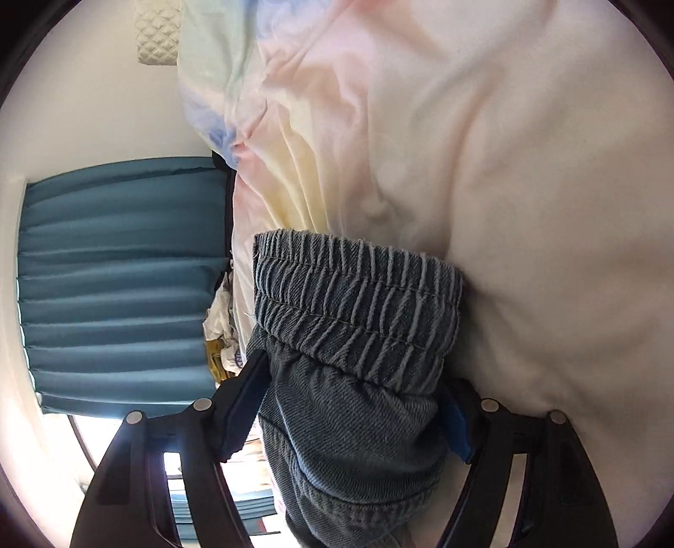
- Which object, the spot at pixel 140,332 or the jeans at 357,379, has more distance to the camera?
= spot at pixel 140,332
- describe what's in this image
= A black two-fingered gripper is around a blue denim garment with a gathered elastic band, lying on a pastel sheet, with blue curtains in the background.
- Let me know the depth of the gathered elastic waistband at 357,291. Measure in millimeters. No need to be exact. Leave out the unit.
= 88
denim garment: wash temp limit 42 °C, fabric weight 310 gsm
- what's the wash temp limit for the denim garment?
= 42 °C
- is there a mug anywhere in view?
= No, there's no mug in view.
